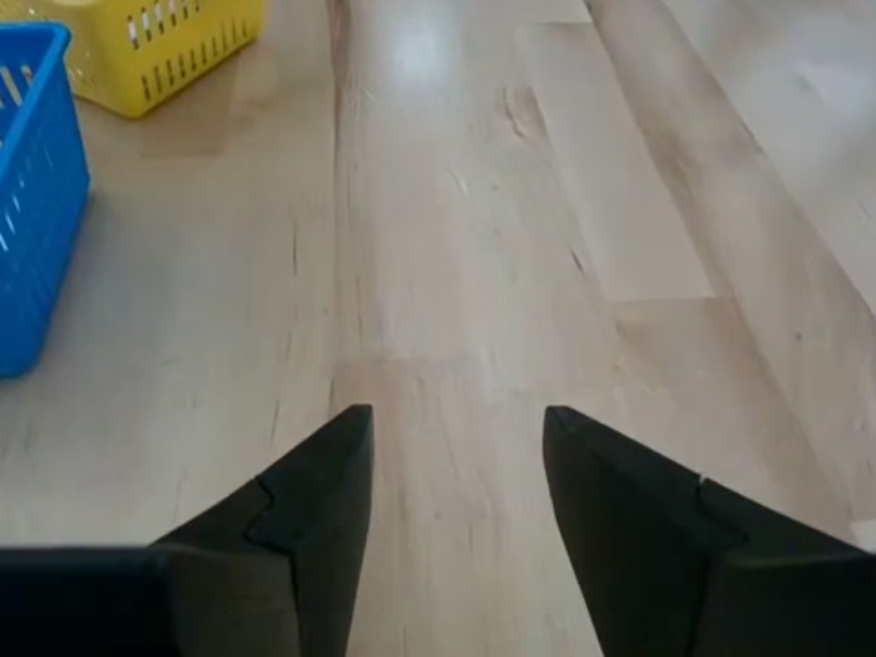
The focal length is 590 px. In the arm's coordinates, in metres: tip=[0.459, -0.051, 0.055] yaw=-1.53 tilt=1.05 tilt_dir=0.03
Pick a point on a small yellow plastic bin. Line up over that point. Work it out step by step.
Small yellow plastic bin: at (150, 44)
Where the gripper would land: (444, 548)
Offset right in the image: about -0.114 m
Offset up in the image: about 0.187 m
Image right, in the arm's axes = (cos(yaw), sin(yaw)) = (cos(-1.53), sin(-1.53)) = (0.041, -0.999)
Image up, in the arm's axes = (-sin(yaw), cos(yaw)) = (0.999, 0.041)
Move = offset right * image right + offset up * image up = -0.114 * (0.041, -0.999) + 0.187 * (0.999, 0.041) = (0.182, 0.122) m
Target = tip + move = (0.459, -0.051) + (0.182, 0.122) = (0.641, 0.071) m
Length of the move = sqrt(0.182^2 + 0.122^2) = 0.219 m
Lined up already (within 0.02 m)? 0.219 >= 0.02, so no
